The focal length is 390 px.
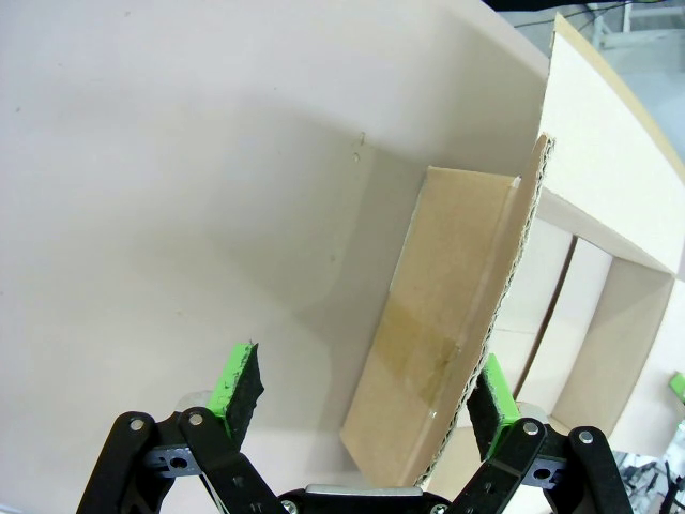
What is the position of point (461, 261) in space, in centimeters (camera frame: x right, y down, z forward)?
(7.9, -0.1, 25.0)

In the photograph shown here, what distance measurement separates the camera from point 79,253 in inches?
8.71

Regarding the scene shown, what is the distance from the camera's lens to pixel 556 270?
0.40 m

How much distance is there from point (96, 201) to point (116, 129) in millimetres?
49

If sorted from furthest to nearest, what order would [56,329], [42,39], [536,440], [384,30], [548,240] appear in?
[548,240] → [384,30] → [56,329] → [42,39] → [536,440]

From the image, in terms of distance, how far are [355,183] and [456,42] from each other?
0.508 ft

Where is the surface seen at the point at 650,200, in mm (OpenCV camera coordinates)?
(289, -58, 281)

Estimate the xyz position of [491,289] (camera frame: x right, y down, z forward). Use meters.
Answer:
(0.087, 0.016, 0.215)

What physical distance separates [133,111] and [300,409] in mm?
266

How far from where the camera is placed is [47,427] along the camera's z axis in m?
0.23

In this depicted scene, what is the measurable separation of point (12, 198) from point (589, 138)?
399 mm

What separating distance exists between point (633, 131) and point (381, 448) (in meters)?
0.33

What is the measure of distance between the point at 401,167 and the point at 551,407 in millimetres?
422

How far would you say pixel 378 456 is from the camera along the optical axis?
0.28 m

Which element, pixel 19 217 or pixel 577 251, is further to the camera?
pixel 577 251

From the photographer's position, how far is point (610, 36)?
4.612ft

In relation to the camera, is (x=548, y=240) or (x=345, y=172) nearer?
(x=345, y=172)

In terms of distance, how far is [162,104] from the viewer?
0.22 m

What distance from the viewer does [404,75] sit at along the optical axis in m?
0.28

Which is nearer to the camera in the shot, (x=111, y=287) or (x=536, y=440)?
(x=536, y=440)

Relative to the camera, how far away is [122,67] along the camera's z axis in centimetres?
20.2

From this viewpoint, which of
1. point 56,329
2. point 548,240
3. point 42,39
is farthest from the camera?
point 548,240

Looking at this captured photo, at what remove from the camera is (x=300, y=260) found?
28.3 cm
